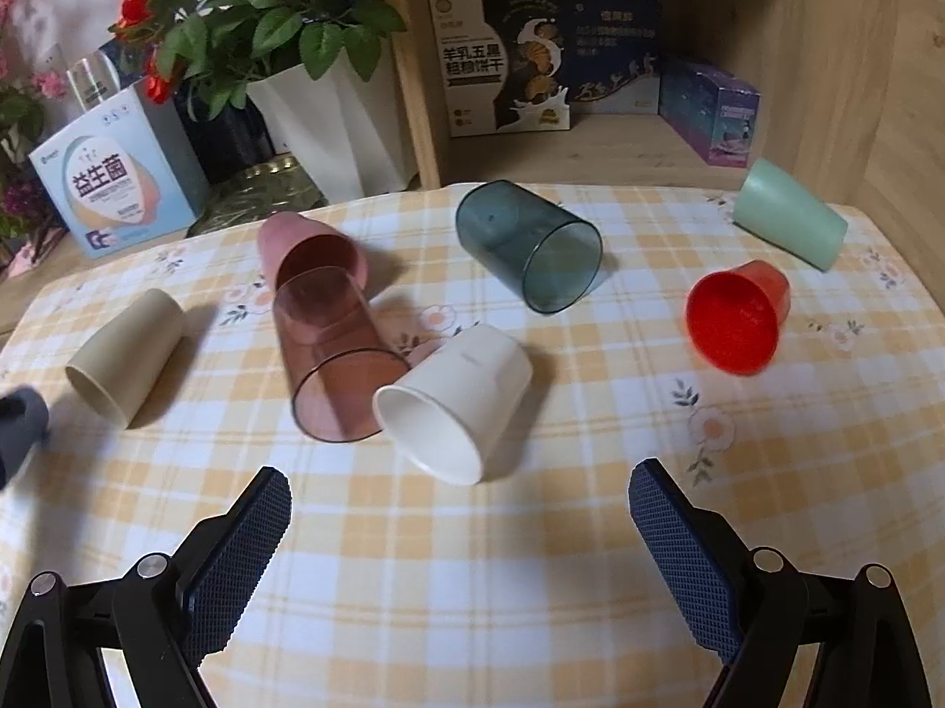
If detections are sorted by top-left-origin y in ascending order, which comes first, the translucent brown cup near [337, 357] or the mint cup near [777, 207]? the mint cup
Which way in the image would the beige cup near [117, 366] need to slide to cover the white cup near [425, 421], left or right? right
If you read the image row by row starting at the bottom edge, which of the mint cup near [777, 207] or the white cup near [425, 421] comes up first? the white cup
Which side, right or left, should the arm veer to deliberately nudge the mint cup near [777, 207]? right
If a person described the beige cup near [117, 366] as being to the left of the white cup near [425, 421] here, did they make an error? no
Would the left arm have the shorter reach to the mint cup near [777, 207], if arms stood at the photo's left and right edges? no
